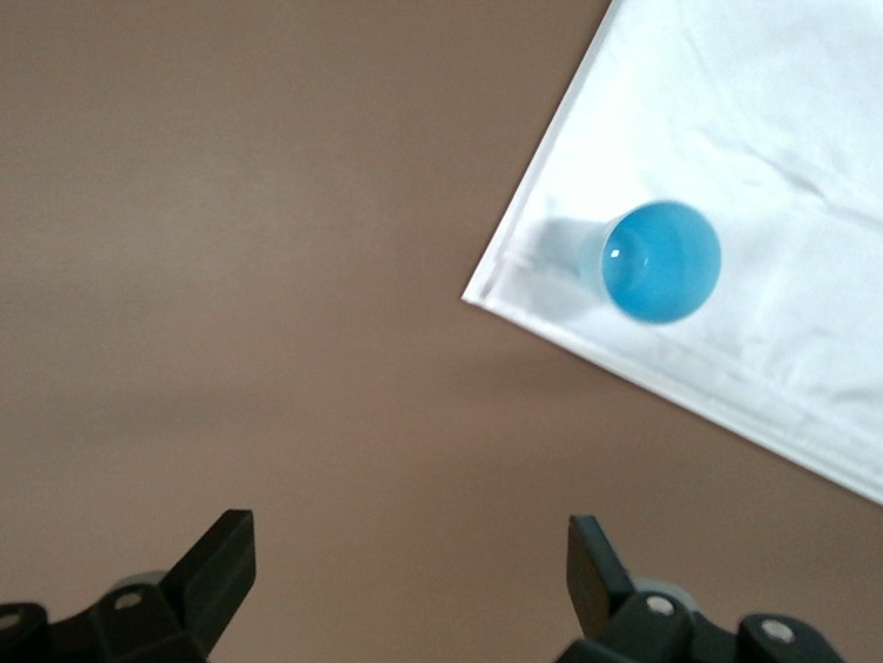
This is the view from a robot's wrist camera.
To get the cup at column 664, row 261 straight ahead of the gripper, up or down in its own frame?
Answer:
Up
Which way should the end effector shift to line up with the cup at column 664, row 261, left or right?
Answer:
Right
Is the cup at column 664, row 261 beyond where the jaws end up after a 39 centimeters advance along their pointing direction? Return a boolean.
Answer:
False
